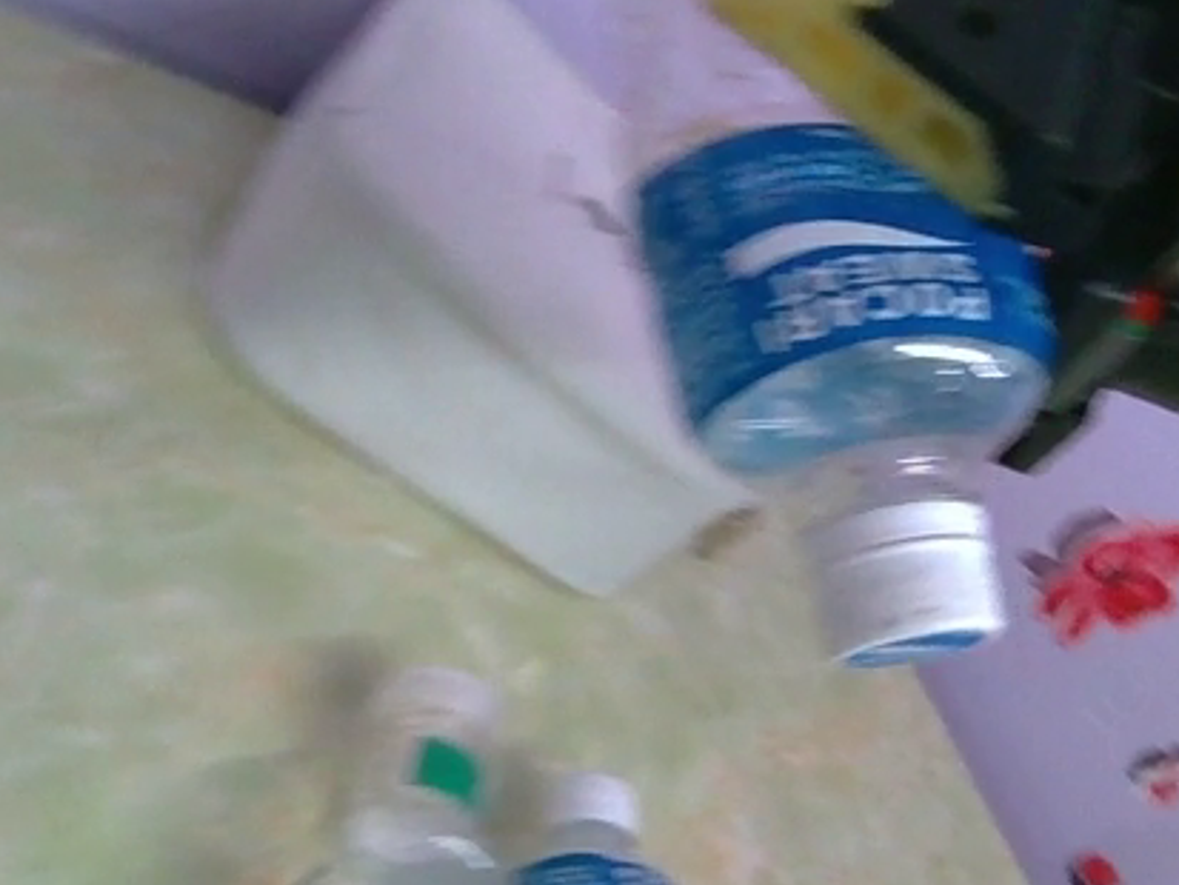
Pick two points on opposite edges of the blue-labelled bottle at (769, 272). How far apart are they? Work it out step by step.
Real size ≈ 5.2 cm
Edges: (656, 305), (966, 216)
Size in pixels = sqrt((966 - 656)^2 + (305 - 216)^2) = 323 px
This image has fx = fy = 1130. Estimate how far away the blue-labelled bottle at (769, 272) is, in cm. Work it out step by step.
Depth = focal length * real size / size in pixels = 1130 * 5.2 / 323 = 18.2 cm
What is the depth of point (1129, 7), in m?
0.18
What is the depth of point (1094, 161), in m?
0.17
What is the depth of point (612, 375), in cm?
44.2
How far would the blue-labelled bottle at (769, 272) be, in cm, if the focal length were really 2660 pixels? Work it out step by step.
Depth = focal length * real size / size in pixels = 2660 * 5.2 / 323 = 42.8 cm
